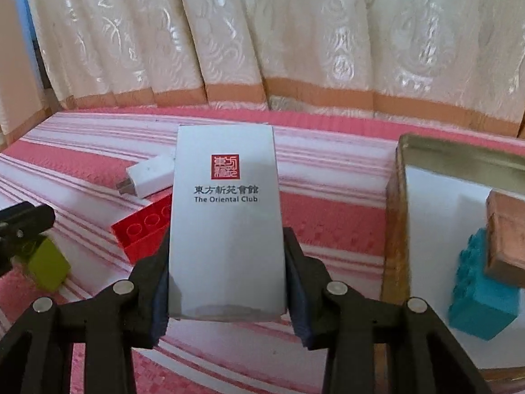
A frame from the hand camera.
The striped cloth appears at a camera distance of 4.6 inches.
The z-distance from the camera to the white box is 3.7 inches.
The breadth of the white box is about 1.6 inches.
